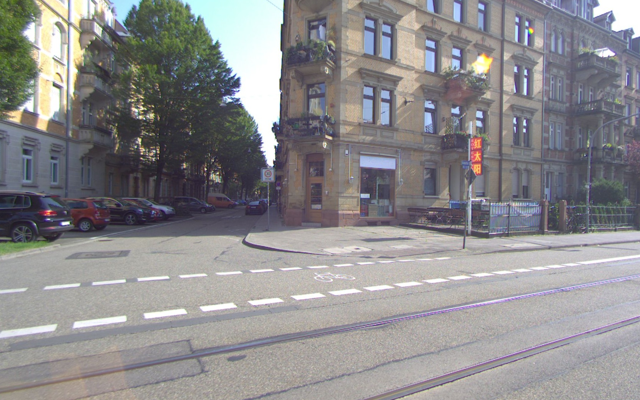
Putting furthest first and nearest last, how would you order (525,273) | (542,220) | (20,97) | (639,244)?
(542,220)
(639,244)
(20,97)
(525,273)

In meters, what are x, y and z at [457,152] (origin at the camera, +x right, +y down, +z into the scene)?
(8.89, -2.96, 23.35)

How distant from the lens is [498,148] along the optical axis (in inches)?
996

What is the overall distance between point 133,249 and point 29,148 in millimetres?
16896

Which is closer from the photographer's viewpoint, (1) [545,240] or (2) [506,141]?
(1) [545,240]

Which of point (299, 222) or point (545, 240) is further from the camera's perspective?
point (299, 222)

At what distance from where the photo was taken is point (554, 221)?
1843 cm

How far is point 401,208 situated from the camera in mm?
20902

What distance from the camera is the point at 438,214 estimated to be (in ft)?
73.8

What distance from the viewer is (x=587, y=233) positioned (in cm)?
1740

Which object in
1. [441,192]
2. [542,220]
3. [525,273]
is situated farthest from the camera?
[441,192]

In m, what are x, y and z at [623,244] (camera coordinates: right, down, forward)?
(11.38, 1.62, 13.51)

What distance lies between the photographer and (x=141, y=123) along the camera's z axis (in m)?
27.2

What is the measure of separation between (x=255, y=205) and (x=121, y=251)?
2783cm

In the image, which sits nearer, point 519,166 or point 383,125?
point 383,125

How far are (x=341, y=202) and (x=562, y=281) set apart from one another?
1264 centimetres

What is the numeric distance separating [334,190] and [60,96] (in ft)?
65.0

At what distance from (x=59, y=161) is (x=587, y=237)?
30612 mm

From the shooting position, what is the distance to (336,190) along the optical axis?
18.9 m

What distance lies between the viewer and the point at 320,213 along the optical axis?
1910 cm

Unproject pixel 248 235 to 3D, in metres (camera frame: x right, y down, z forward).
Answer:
(-2.89, 1.40, 15.02)

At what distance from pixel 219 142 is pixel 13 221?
40.2 m

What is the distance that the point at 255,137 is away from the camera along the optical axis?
64.8 m
